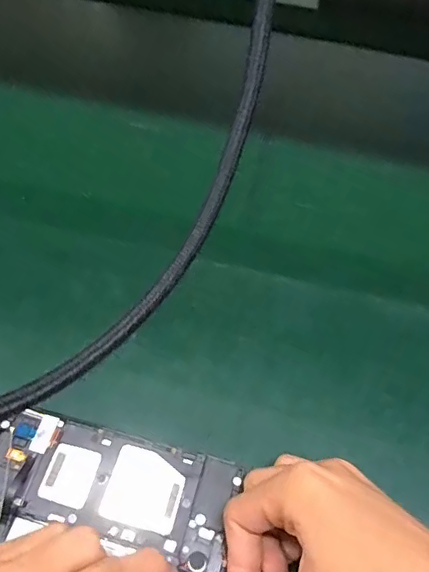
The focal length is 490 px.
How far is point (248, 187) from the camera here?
0.447 metres

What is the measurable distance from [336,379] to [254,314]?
0.245ft

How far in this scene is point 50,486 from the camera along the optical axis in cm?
28.1

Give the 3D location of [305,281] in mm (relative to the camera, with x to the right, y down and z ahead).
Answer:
(70, -3, 381)

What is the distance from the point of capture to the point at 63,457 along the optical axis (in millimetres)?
290

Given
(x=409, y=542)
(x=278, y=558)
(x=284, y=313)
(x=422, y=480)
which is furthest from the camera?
(x=284, y=313)

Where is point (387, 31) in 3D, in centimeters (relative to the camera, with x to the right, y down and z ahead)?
(20.9, -30.6, 61.6)

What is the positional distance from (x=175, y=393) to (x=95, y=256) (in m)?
0.128

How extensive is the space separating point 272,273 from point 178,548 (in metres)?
0.206

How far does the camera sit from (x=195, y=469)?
28.9 cm

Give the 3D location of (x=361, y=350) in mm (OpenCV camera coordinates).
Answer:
(106, 46, 351)

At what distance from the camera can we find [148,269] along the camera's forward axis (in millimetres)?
387

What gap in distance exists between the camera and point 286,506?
22.2 centimetres

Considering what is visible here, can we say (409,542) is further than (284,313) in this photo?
No

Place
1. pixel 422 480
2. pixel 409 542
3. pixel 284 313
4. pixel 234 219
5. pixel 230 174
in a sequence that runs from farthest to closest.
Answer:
pixel 234 219, pixel 284 313, pixel 422 480, pixel 409 542, pixel 230 174

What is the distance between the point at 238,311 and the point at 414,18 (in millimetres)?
468

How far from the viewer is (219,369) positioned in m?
0.342

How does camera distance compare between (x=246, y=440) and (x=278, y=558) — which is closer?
(x=278, y=558)

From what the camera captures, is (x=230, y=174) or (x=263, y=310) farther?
(x=263, y=310)

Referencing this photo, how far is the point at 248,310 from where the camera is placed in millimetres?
365

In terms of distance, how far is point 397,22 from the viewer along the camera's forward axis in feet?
1.998

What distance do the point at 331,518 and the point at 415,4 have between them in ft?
1.983

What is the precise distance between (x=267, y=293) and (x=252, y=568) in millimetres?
192
